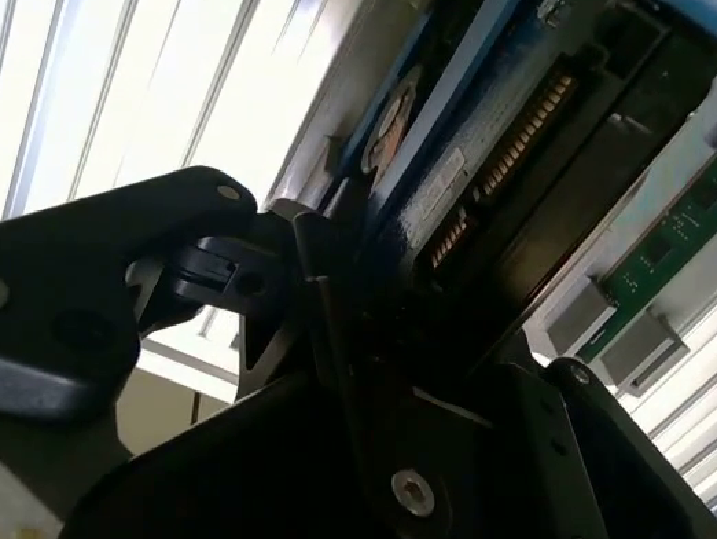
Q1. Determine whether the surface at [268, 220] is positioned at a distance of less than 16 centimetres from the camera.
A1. Yes

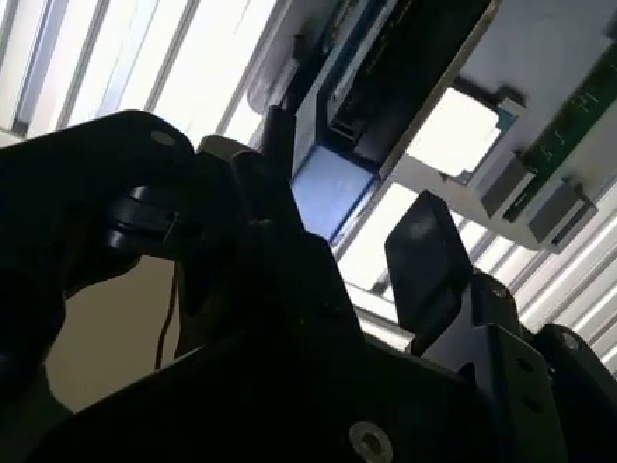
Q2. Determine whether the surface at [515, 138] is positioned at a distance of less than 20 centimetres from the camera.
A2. No

